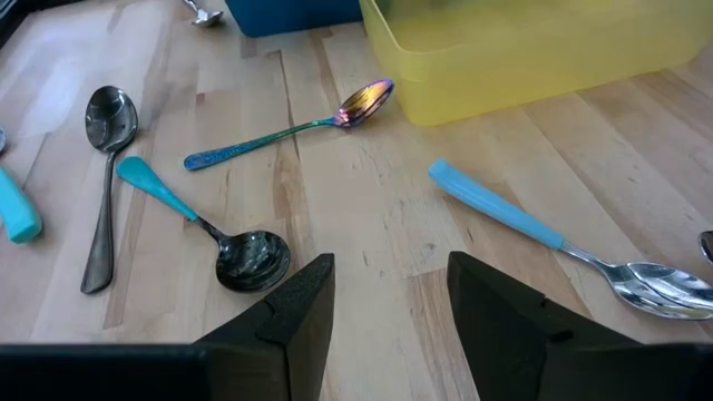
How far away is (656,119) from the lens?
254 millimetres

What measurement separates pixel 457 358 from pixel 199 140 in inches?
10.10

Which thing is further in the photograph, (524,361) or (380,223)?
(380,223)

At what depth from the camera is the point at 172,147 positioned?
11.85 inches

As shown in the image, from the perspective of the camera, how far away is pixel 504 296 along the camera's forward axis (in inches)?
2.94

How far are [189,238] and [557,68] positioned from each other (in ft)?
0.930

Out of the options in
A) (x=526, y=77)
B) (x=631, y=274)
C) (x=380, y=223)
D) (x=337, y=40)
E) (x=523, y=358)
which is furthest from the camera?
(x=337, y=40)

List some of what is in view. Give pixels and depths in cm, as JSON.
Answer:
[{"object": "iridescent spoon", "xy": [291, 128], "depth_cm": 29.1}, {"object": "teal-handled dark spoon", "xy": [206, 227], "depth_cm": 23.9}]

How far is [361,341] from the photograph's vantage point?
186 millimetres

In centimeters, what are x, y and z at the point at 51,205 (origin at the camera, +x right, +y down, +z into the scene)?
(-23.9, 0.1, 27.7)

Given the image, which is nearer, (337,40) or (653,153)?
(653,153)

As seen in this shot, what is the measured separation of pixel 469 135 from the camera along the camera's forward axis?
0.267 meters

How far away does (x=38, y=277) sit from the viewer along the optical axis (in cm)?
23.7

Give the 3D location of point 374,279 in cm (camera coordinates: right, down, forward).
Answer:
(0.9, 4.3, 20.7)

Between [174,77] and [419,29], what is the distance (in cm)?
25.7

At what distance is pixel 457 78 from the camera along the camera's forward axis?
0.243 m

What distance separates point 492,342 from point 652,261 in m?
0.174

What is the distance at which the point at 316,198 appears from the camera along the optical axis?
0.815 ft
